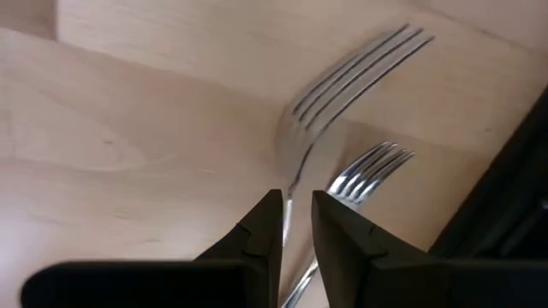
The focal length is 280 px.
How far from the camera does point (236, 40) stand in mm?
98

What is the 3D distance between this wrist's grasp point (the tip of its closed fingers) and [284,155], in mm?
23

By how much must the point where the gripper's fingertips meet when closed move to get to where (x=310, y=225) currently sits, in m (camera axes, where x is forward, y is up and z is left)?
(0.035, -0.018, -0.009)

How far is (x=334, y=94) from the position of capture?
0.369 ft

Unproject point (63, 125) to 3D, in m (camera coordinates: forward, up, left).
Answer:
(0.104, 0.011, 0.079)

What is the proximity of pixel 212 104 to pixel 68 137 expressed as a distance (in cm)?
5.7

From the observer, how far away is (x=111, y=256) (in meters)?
0.14

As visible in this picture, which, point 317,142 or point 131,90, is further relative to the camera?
point 317,142

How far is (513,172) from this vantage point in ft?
0.43

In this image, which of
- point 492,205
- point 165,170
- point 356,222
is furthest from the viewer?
point 492,205

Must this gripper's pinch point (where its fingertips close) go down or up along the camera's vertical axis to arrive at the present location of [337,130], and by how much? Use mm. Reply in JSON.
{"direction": "up", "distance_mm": 29}

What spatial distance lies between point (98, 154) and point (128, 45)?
0.150ft

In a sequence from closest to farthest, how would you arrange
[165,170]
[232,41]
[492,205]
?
[232,41] < [165,170] < [492,205]

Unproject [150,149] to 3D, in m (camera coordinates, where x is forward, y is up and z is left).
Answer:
(0.113, 0.002, 0.050)

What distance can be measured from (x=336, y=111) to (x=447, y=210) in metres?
0.09

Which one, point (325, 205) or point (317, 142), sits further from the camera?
point (317, 142)

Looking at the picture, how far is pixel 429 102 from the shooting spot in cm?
12.0

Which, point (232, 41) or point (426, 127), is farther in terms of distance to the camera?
point (426, 127)

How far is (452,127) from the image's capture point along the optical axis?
12.8 cm

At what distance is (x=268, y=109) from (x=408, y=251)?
0.07 metres

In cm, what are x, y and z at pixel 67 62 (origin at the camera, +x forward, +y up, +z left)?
(9.4, 3.2, 7.1)

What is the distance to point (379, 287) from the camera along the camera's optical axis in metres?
0.05

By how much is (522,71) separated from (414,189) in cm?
6.8

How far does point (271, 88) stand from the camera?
10.8 cm

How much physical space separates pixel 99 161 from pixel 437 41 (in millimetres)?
143

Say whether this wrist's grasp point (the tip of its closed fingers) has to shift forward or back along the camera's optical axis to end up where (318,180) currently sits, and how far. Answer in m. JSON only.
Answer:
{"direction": "forward", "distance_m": 0.022}

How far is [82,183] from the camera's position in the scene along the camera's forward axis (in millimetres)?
116
